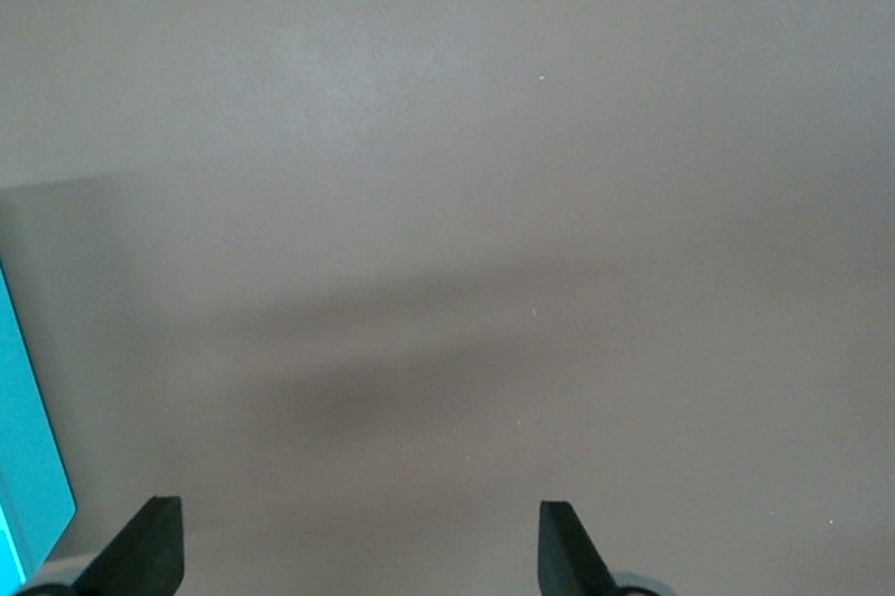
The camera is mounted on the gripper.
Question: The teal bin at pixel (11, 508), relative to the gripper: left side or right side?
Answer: From what I can see, left.

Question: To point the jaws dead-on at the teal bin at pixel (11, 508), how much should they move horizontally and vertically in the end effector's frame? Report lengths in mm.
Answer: The gripper should go 285 millimeters to the left and 133 millimeters down.

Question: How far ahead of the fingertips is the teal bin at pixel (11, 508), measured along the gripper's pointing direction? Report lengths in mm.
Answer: Around 276 millimeters to go.

